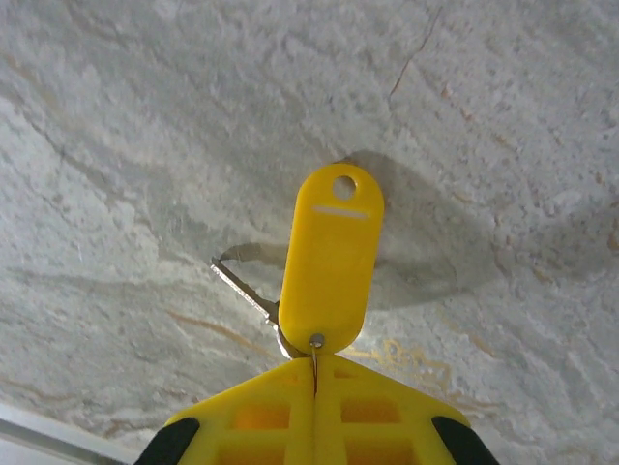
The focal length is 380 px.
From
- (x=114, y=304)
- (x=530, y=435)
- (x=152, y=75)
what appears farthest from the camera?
(x=530, y=435)

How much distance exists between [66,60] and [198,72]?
3.0 centimetres

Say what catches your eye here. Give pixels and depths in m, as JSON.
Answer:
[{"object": "yellow tag", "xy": [332, 254], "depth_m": 0.092}, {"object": "silver key", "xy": [242, 284], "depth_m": 0.108}]

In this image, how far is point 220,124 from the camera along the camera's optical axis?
0.297ft

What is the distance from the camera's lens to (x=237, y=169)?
95mm

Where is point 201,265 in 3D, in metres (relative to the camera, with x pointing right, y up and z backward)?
(-0.031, -0.009, -0.106)

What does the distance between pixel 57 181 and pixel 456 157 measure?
0.333ft

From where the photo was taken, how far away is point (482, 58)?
0.085 metres

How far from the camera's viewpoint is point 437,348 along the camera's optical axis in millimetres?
118

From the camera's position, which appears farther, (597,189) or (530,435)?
(530,435)

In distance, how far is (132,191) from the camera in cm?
9.7

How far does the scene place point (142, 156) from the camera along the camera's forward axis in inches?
3.69

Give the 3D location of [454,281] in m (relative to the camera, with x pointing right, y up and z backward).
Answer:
(0.041, -0.014, -0.108)

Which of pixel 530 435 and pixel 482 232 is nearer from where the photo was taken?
pixel 482 232

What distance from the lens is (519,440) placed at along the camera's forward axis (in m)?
0.134

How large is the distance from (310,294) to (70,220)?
68 millimetres

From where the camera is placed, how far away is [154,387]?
12.5cm
